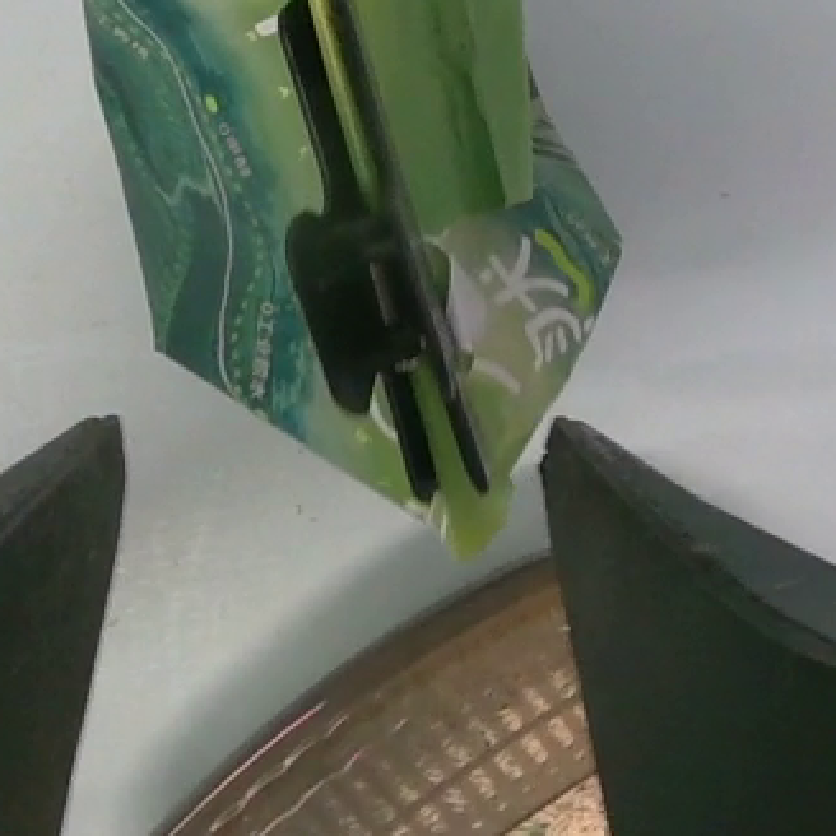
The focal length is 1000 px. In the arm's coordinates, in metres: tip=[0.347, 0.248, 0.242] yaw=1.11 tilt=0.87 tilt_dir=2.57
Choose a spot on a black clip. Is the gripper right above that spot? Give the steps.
Black clip: at (360, 258)
Going straight down, the gripper lands at: (280, 383)
Error right in the image: about 0.007 m
Error up in the image: about 0.028 m
Image right, in the arm's axes = (cos(yaw), sin(yaw)) = (cos(1.11), sin(1.11)) = (0.445, 0.896)
Image up, in the arm's axes = (-sin(yaw), cos(yaw)) = (-0.896, 0.445)
Move = error right * image right + error up * image up = 0.007 * (0.445, 0.896) + 0.028 * (-0.896, 0.445) = (-0.022, 0.019) m
Goal = tip + move = (0.347, 0.248) + (-0.022, 0.019) = (0.325, 0.267) m
Length of the move = sqrt((-0.022)^2 + 0.019^2) = 0.029 m
Lined up (within 0.02 m)? 0.029 >= 0.02, so no
